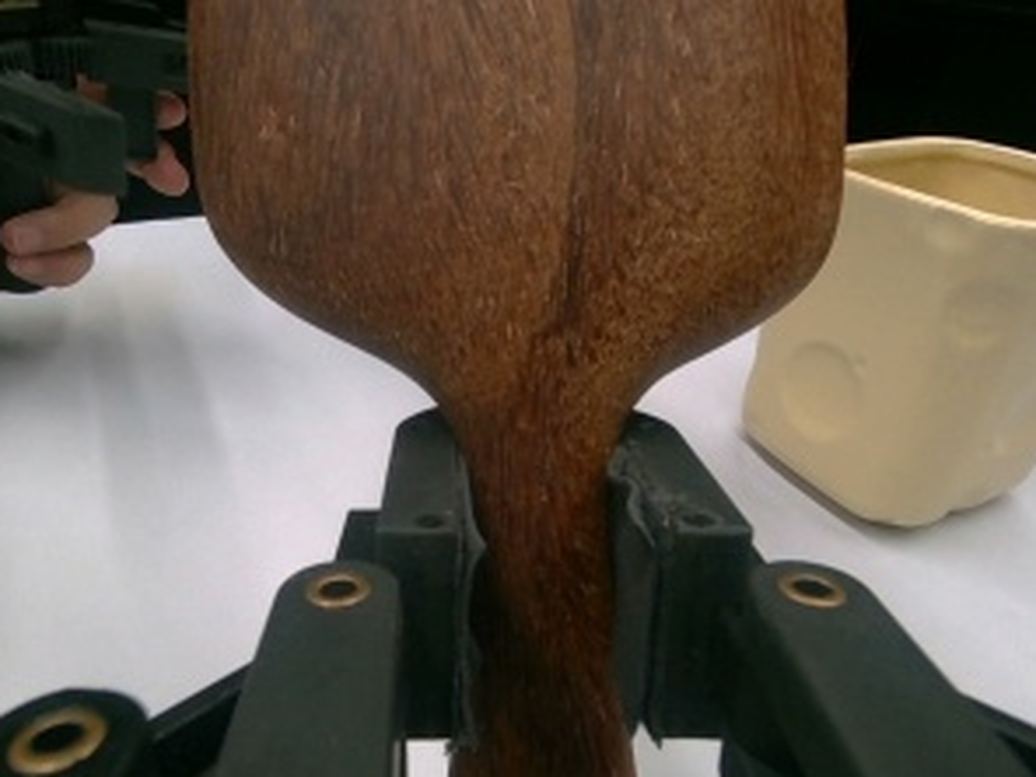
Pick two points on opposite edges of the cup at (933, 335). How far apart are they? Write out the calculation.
Actual size ≈ 13.2 cm
Edges: (847, 510), (1025, 153)
Size in the image = sqrt((1025 - 847)^2 + (510 - 153)^2) = 399 px
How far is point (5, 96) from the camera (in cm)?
20.1
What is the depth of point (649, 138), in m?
0.083
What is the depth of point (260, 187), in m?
0.086
